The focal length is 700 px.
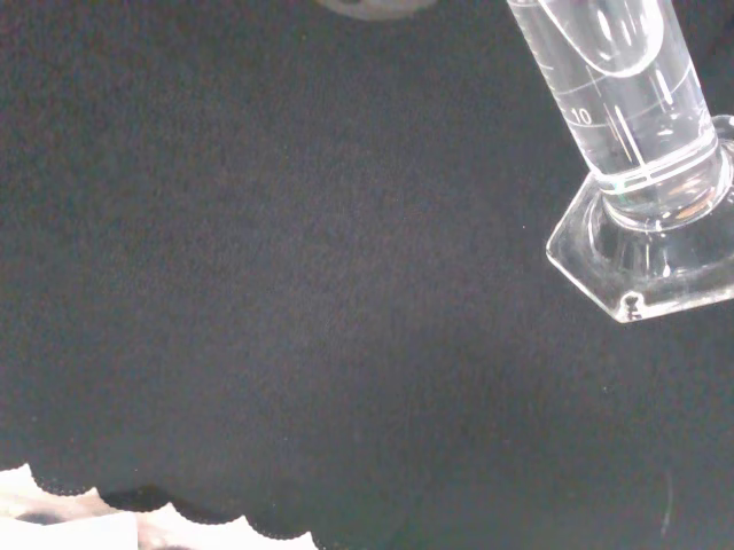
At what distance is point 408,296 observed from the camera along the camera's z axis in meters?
0.321

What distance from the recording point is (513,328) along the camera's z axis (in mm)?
339

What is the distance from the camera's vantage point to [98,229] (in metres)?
0.283

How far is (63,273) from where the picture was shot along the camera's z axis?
11.39 inches

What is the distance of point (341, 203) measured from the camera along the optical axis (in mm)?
295

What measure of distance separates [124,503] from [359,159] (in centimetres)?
20.7

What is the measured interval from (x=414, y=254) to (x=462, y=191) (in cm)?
3.5

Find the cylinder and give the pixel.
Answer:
[619,87]

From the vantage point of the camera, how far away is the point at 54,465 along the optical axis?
13.04 inches

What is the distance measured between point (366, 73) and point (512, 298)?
127 mm

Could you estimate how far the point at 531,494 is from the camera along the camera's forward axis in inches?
15.41

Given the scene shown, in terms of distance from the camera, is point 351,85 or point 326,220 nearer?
point 351,85

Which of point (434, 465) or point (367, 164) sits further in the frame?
point (434, 465)

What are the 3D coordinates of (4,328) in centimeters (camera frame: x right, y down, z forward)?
(-15.3, 2.2, 29.6)

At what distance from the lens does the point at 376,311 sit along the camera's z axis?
322mm

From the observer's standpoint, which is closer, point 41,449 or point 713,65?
point 713,65

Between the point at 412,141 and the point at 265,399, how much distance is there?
0.140 m

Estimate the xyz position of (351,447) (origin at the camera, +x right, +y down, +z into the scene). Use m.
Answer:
(-0.010, 0.087, 0.356)
